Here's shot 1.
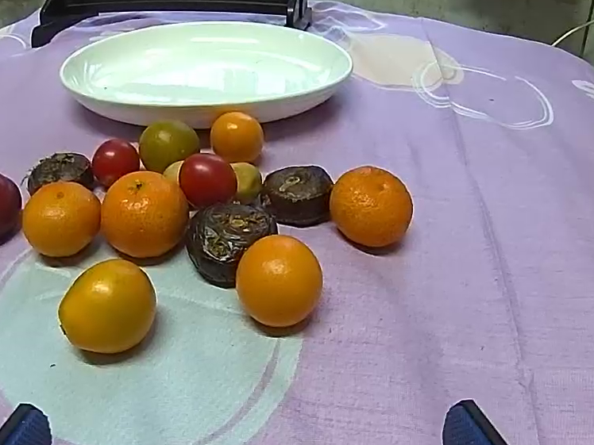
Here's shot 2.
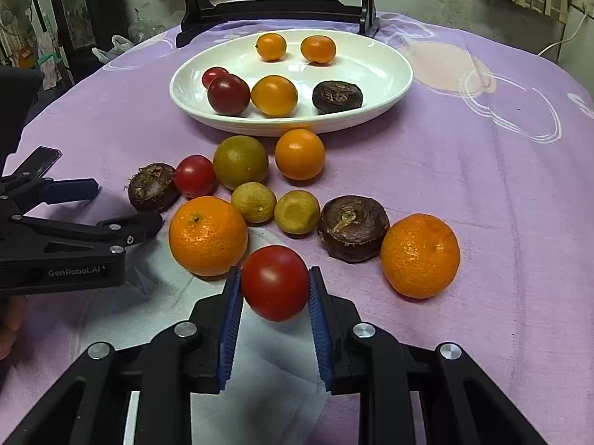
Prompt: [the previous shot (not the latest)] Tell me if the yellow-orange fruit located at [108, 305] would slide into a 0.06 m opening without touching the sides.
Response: Yes.

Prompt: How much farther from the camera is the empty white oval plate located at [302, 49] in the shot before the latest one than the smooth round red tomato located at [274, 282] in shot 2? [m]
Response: 0.349 m.

